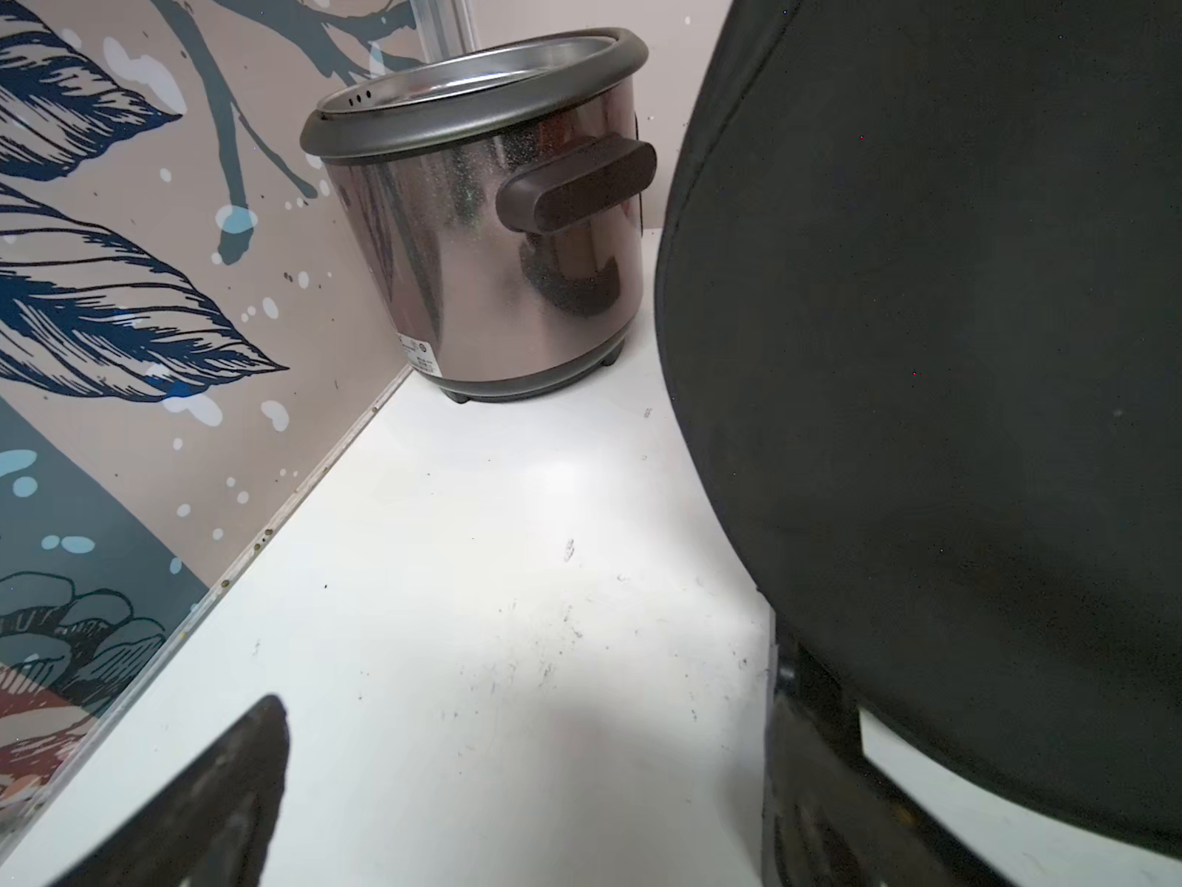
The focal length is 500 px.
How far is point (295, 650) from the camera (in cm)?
25.2
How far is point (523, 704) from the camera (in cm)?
20.9
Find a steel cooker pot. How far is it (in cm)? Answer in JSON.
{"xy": [489, 161], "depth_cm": 23.6}
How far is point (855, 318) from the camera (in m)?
0.117
